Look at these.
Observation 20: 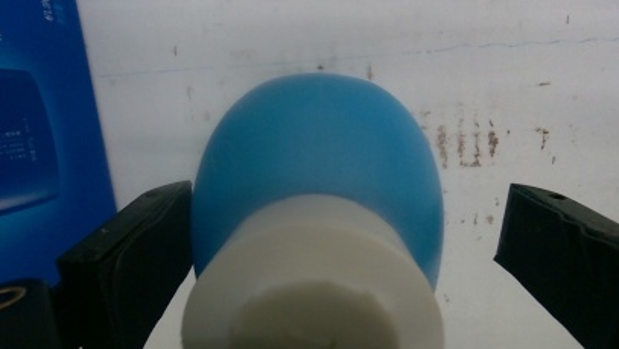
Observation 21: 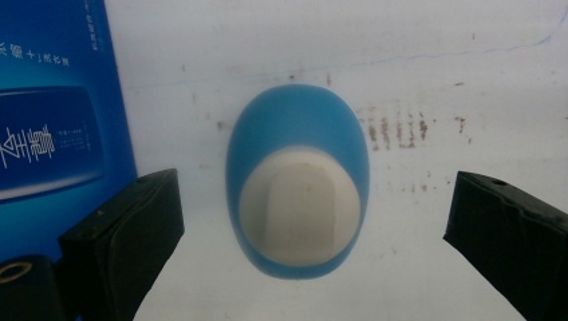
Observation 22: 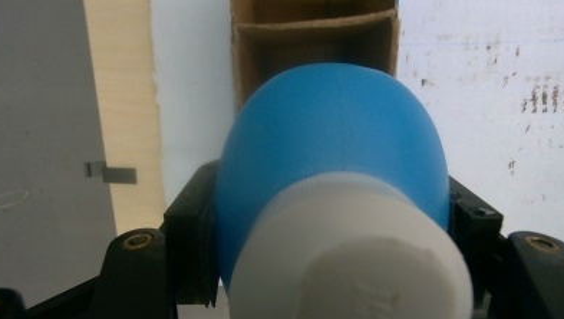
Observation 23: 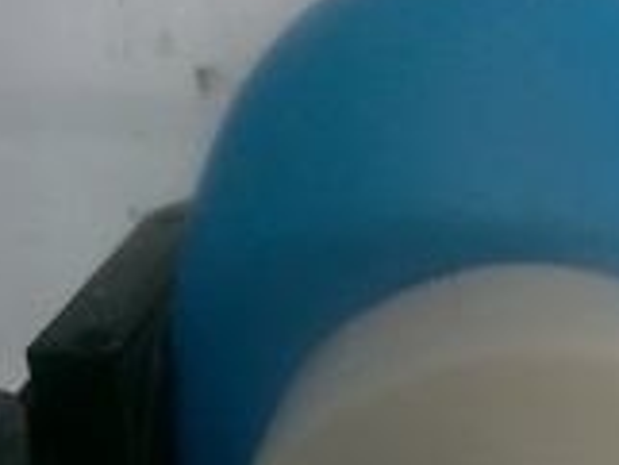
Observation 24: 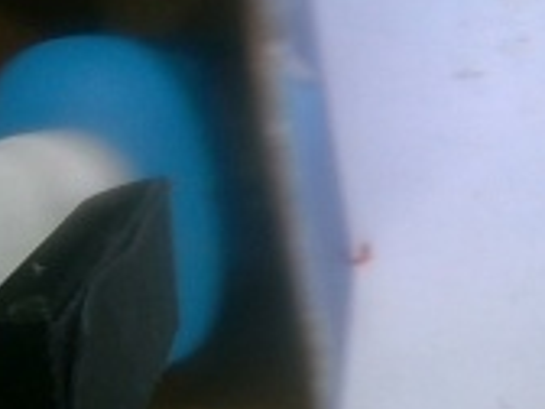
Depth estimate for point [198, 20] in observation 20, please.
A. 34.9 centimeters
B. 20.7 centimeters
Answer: B
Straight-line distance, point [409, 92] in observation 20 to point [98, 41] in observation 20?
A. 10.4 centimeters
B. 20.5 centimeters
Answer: B
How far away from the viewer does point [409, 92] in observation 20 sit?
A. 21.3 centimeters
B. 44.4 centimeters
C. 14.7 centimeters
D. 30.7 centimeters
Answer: A
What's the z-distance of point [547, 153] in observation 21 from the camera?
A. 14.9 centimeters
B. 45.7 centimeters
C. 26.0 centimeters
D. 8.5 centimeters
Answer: C
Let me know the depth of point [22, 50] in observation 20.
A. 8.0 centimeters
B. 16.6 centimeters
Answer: B
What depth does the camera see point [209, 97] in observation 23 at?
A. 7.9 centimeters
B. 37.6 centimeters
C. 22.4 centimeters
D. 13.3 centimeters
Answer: C
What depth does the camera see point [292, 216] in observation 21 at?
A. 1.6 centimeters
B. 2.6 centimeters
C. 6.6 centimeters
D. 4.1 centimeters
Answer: C
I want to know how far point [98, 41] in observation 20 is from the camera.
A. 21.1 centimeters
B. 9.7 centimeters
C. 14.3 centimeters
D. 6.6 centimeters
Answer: A
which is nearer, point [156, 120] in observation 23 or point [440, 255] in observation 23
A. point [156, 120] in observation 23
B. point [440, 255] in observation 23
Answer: B
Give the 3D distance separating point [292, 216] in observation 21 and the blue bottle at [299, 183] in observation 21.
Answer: 0.8 centimeters
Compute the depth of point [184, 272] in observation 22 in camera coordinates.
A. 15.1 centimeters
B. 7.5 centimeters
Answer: B
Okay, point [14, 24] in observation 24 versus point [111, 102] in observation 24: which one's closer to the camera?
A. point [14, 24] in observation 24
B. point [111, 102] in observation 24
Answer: B
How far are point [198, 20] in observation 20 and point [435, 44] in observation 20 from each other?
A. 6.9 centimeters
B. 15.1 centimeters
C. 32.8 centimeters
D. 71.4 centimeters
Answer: B
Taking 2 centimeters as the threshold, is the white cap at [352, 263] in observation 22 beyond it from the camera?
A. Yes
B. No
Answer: A
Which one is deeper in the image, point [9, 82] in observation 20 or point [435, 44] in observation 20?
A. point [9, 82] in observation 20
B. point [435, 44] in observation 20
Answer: B
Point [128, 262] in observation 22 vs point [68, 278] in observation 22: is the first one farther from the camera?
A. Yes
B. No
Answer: B
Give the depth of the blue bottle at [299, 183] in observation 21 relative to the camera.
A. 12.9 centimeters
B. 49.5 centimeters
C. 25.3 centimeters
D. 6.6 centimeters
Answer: D
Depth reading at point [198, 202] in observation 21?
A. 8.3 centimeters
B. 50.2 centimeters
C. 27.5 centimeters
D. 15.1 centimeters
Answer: C
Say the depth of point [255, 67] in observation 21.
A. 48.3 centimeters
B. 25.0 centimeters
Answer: B
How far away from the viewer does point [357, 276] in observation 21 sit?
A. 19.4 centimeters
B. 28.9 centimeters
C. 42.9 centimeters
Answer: B
